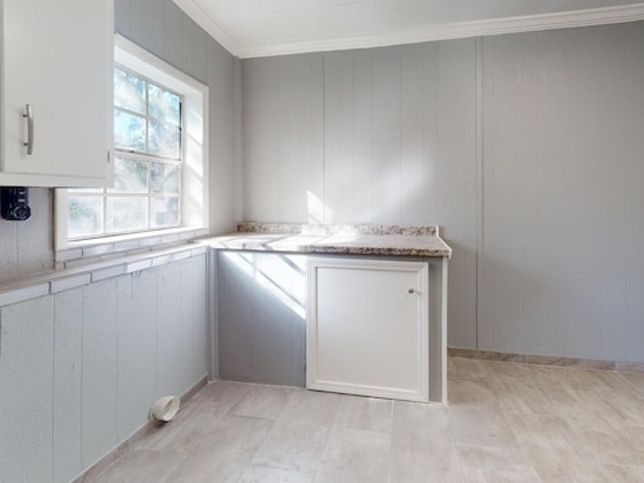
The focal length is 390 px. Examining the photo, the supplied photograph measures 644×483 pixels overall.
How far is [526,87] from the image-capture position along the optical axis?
2.76m

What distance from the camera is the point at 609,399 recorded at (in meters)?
2.27

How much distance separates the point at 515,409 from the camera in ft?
7.15

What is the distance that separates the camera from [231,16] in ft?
9.14

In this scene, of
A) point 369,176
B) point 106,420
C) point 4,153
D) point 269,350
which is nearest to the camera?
point 4,153

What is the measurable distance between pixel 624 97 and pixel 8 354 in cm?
368

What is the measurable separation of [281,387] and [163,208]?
141 cm

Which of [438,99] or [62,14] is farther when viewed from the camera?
[438,99]

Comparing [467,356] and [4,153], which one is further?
[467,356]

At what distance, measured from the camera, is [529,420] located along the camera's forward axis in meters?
2.06

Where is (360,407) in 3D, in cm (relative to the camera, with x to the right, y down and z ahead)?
(23, 98, 226)

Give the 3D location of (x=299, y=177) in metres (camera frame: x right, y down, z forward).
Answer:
(-0.18, -0.53, 3.26)

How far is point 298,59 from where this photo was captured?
3.21 meters

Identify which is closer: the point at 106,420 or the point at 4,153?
the point at 4,153

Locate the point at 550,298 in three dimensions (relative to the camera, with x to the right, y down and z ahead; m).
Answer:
(1.70, 0.42, 2.77)

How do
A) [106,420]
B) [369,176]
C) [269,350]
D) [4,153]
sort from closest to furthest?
[4,153], [106,420], [269,350], [369,176]

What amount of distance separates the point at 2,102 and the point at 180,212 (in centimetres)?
165

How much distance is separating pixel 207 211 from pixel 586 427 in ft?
8.82

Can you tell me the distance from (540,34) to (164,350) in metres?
3.28

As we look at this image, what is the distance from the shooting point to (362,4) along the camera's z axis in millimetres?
2578

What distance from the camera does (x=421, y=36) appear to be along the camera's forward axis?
9.59 ft

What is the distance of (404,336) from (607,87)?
228cm

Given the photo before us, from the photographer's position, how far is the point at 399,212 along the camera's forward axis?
305 cm
